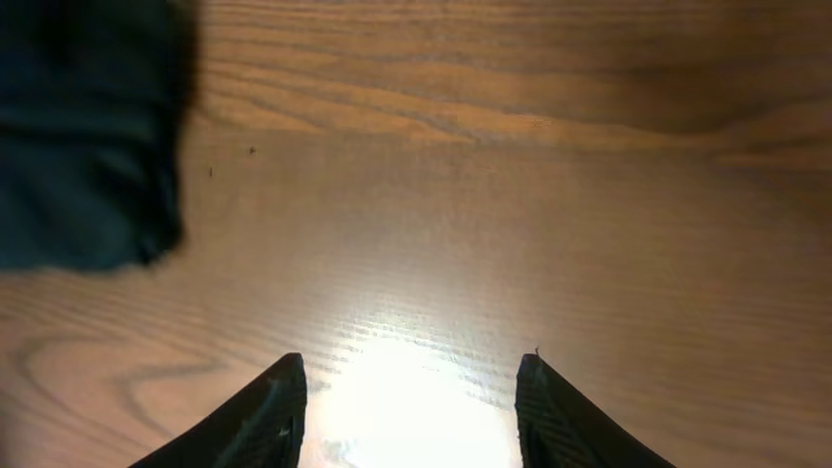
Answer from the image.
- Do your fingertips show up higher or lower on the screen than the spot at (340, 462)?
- Higher.
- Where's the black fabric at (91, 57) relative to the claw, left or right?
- Left.
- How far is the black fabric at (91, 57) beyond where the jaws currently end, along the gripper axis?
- Approximately 28.3 centimetres.
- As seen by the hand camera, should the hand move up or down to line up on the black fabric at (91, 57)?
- Up.
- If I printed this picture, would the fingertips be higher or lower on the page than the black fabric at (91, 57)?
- Lower.
